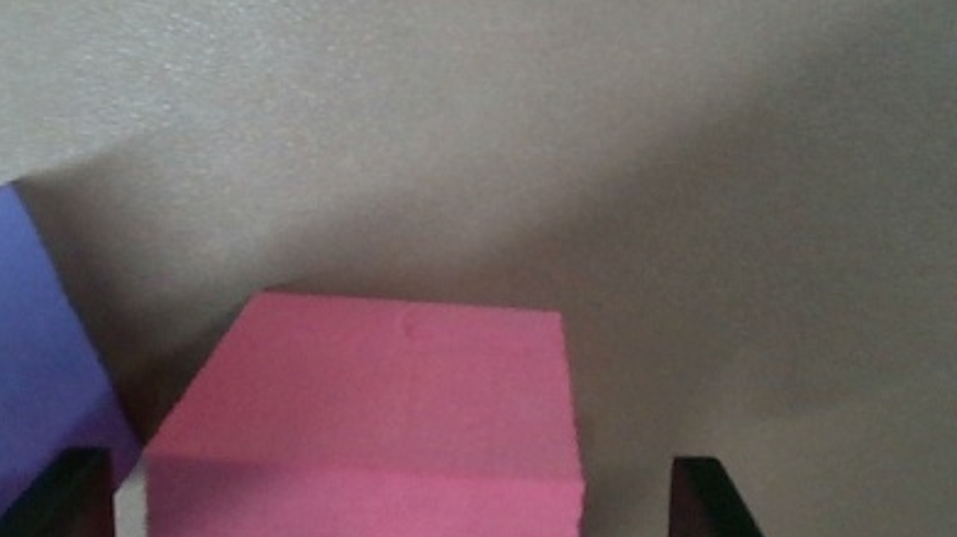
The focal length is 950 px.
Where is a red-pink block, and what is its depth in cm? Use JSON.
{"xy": [364, 489], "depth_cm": 12.6}
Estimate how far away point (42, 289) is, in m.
0.181
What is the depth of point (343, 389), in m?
0.147
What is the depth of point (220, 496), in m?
0.128
